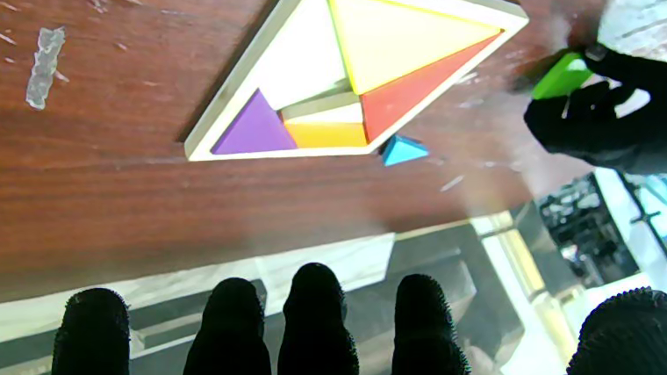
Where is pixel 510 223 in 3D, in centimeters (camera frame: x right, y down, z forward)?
(42.3, 8.5, 117.0)

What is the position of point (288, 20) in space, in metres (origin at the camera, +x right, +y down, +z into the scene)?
(-0.021, -0.076, 0.216)

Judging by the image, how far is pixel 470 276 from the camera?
3.290 feet

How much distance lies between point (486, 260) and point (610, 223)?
110.0 centimetres

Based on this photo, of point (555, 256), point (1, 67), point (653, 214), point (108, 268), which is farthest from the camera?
point (653, 214)

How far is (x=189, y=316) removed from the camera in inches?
23.41

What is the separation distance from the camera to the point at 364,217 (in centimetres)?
67.5

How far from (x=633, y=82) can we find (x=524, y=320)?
31.43 inches

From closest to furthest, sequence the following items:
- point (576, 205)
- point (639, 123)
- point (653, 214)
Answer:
point (639, 123)
point (653, 214)
point (576, 205)

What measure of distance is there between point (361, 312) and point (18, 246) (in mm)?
526

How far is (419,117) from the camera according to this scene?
0.40 metres

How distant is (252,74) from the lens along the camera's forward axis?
0.801 ft

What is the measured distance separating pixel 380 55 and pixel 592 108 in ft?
0.75

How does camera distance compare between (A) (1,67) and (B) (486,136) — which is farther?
(B) (486,136)

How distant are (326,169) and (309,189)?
0.135ft

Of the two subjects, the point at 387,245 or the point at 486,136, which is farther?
the point at 387,245

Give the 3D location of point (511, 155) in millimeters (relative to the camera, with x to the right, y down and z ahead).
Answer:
(235, -43, 644)

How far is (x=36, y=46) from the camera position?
18.8 centimetres

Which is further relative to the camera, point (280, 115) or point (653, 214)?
point (653, 214)

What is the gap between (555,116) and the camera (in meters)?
0.41

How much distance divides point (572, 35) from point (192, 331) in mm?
507

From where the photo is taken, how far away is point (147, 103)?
25.0cm

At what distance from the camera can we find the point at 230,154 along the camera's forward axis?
12.68 inches
